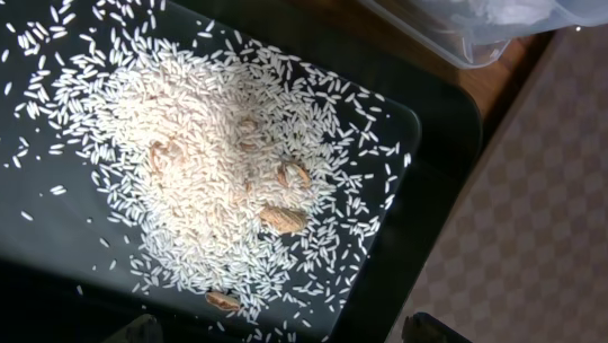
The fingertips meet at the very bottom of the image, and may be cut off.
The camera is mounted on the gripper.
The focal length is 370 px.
- the black tray seen at x=1, y=302 offset from the fingertips along pointing direction: 7.1cm
- the black tray seen at x=1, y=302 left-right offset relative to the gripper: left 14.1cm
